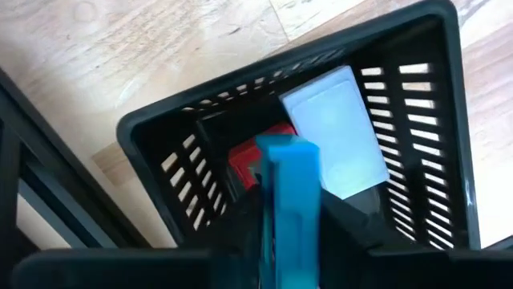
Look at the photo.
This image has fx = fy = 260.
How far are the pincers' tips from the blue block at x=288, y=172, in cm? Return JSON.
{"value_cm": 3.4}

